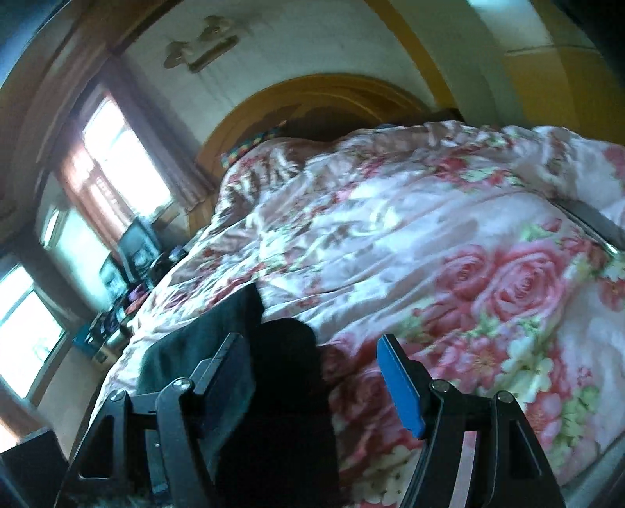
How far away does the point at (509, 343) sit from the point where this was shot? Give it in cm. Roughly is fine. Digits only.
12

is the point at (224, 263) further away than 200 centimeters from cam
nope

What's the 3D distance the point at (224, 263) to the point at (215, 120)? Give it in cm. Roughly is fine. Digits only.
156

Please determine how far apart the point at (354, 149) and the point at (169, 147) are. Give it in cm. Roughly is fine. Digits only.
169

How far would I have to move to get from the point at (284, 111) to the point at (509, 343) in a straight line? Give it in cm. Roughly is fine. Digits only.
194

